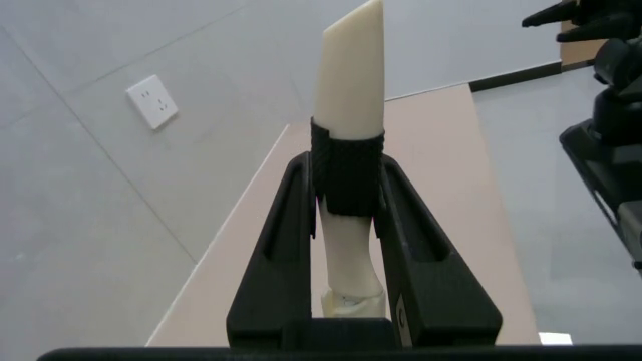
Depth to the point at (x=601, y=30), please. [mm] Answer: around 426 millimeters
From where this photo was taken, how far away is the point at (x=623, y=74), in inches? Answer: around 18.1 inches
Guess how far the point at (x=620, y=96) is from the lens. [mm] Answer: around 481 millimeters
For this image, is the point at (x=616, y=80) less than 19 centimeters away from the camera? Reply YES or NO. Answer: NO
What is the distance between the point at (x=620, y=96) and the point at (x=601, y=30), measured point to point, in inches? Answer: around 4.7 inches
